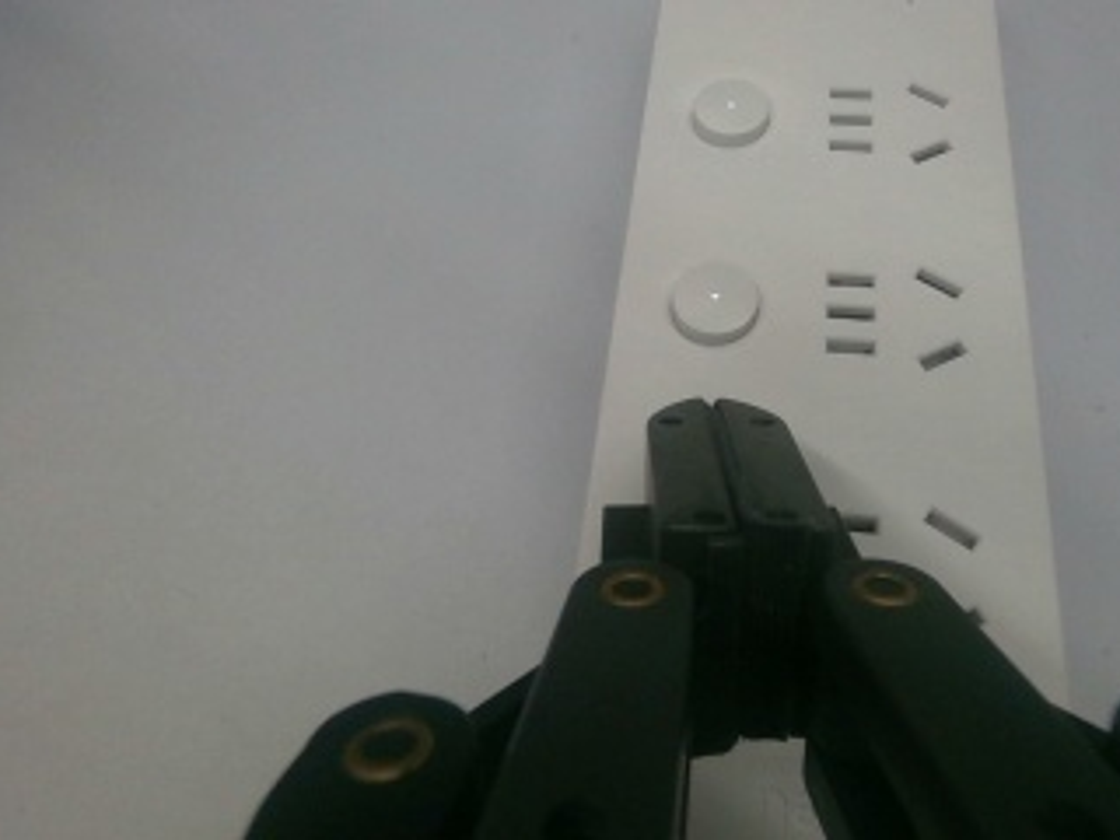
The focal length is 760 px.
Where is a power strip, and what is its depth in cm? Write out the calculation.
Position in the image: (820, 299)
Edge pixels: (610, 350), (1030, 350)
Size in the image = 1030 - 610 = 420 px
Real size ≈ 7.1 cm
Depth = focal length * real size / size in the image = 760 * 7.1 / 420 = 12.8 cm
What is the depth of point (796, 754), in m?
0.08
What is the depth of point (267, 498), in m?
0.16
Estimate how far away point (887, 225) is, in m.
0.14
